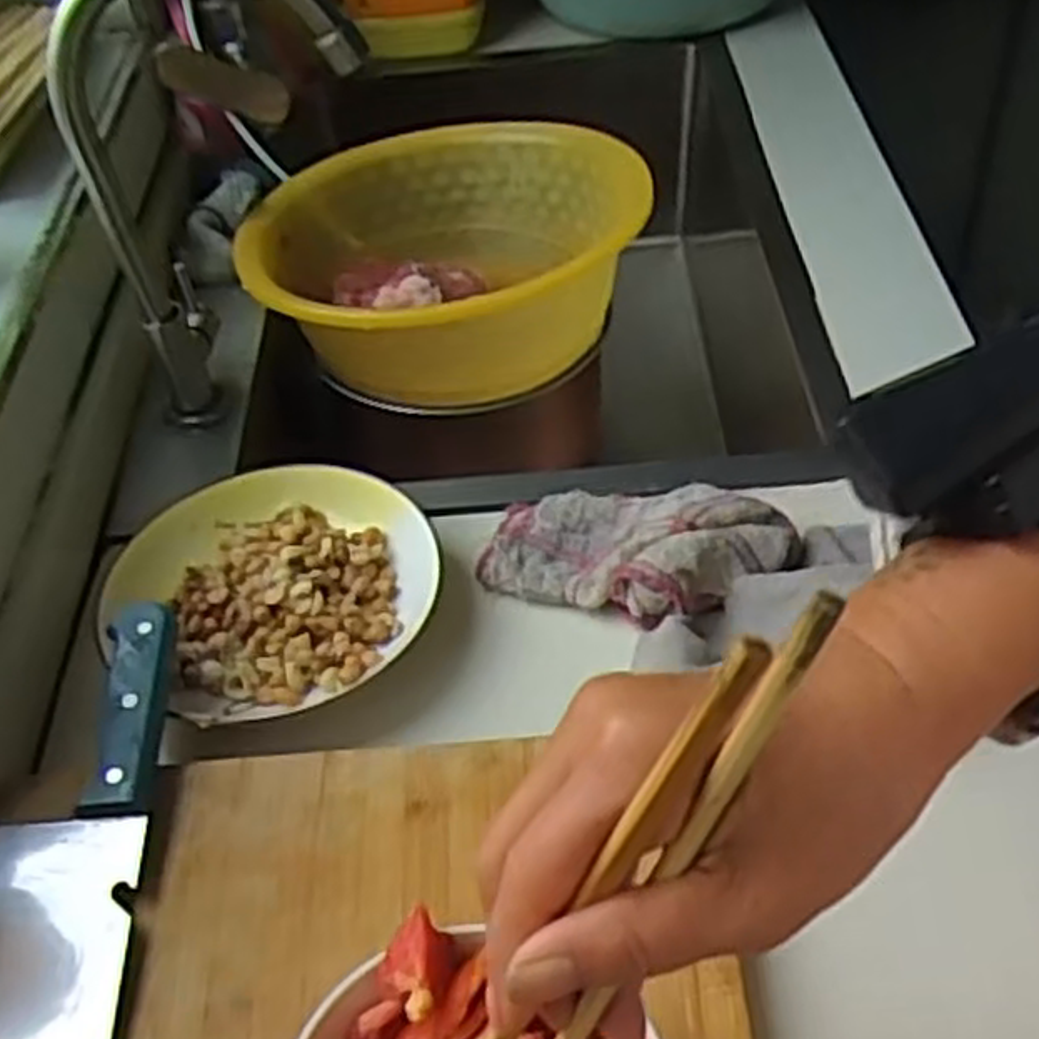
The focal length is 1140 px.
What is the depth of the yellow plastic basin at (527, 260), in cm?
82.9
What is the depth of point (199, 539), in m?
0.573
